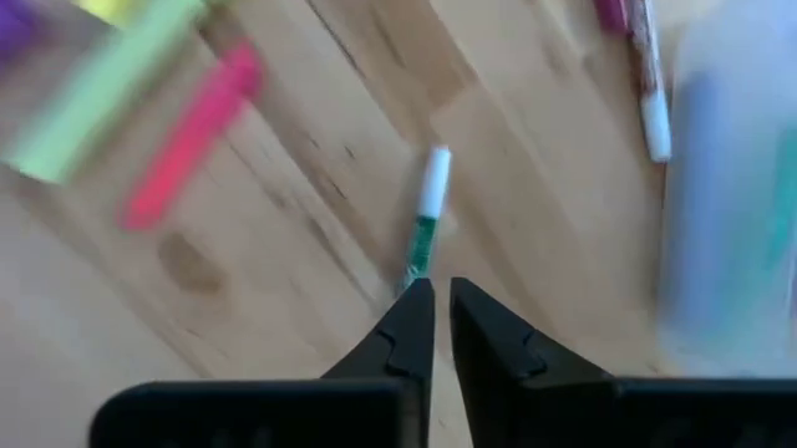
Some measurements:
Query: If the pale green marker located at (51,148) were pushed directly toward the centre of the photo, which way would it move in the image, right or left?
Result: right
Query: To move the pale green marker located at (51,148) farther from the frame's centre, would a left or right pan of the camera help?
Result: right
